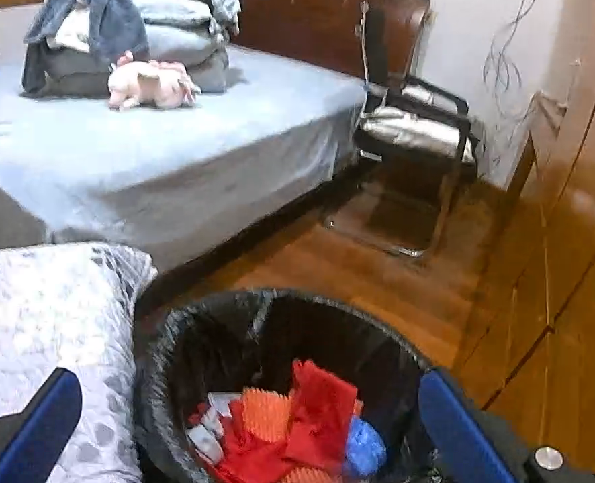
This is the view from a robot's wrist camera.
### Distance of the bed at pixel (x=128, y=153) from the lens?
(1) 1583 millimetres
(2) 924 millimetres
2

### What is the depth value of the spot at pixel (x=124, y=398)?
(1) 750 millimetres
(2) 386 millimetres
2

### Say whether the black-lined bin at pixel (x=182, y=356) is located less than 600 millimetres from the camera that shot this.
(1) No
(2) Yes
2

### How big is the depth gap between the spot at pixel (x=240, y=215) and the spot at pixel (x=123, y=270)?
(1) 480 millimetres
(2) 693 millimetres
(3) 333 millimetres
2

### what is distance of the spot at pixel (x=445, y=365) to the camera
(1) 561 millimetres
(2) 1176 millimetres
(3) 128 millimetres
(4) 268 millimetres
2

